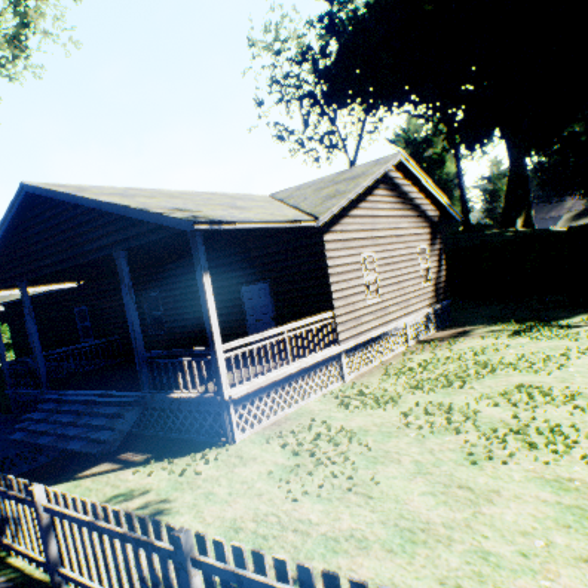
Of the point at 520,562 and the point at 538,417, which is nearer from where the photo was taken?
the point at 520,562

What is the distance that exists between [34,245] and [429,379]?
11316 millimetres

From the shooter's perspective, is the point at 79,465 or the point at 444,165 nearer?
the point at 79,465

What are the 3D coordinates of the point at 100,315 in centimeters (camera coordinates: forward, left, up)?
(1960, 844, -94)

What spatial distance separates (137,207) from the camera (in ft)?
31.3

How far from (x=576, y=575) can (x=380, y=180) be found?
1412 cm

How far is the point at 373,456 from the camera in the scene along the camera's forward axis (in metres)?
8.06

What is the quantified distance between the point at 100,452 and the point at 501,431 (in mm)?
8029

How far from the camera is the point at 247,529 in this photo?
19.8 feet

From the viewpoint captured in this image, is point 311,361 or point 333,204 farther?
point 333,204

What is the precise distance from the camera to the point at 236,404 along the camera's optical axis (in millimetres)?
9852

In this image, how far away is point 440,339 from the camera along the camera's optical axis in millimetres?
18578

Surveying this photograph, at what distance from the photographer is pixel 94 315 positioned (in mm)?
19846

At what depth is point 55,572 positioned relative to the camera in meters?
4.98

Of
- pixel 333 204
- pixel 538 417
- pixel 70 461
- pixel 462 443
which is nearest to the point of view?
pixel 462 443

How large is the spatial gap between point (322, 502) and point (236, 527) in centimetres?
128

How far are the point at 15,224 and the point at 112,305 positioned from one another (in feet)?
22.2

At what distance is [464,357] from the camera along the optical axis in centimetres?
1477

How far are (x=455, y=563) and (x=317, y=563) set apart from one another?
1425mm

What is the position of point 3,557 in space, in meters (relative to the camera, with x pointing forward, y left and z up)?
(5.82, 4.07, -3.70)

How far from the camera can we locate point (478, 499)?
6257 mm

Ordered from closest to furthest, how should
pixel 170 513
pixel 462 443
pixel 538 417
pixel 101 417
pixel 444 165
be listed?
pixel 170 513 < pixel 462 443 < pixel 538 417 < pixel 101 417 < pixel 444 165

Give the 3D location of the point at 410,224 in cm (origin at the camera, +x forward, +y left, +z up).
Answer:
(1916, -423, 250)
